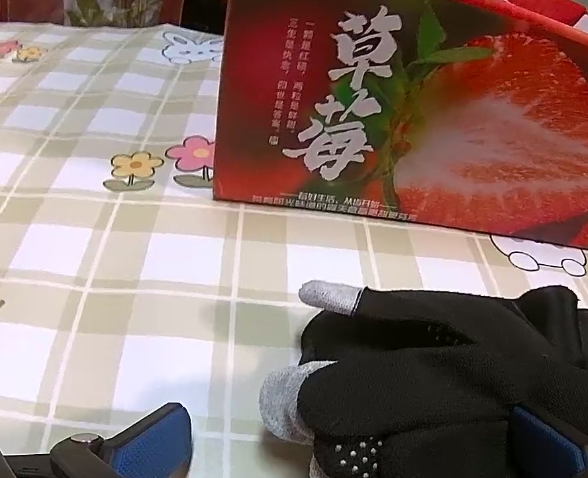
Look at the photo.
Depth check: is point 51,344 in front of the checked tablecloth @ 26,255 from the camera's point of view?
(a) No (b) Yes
(b)
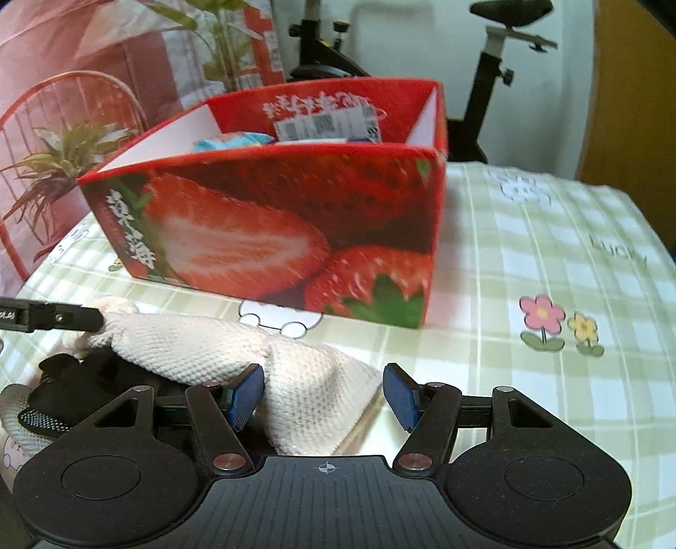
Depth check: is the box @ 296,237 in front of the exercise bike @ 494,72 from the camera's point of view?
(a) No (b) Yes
(b)
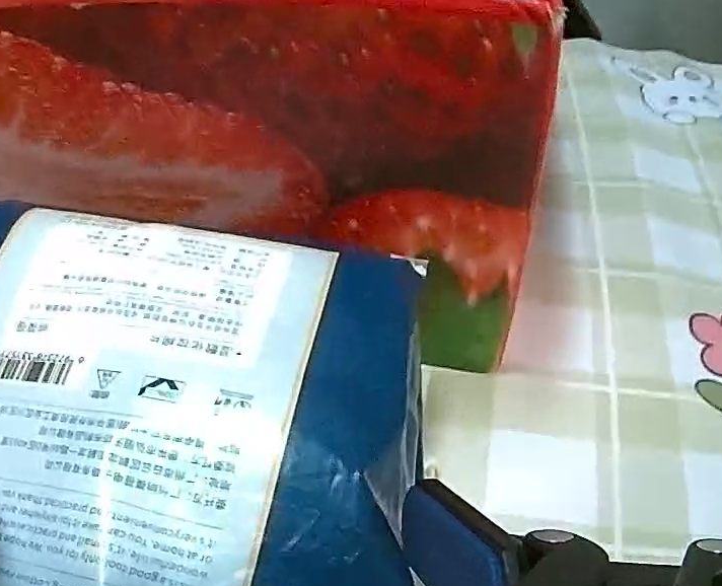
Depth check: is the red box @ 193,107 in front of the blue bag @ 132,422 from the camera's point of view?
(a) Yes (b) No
(b)
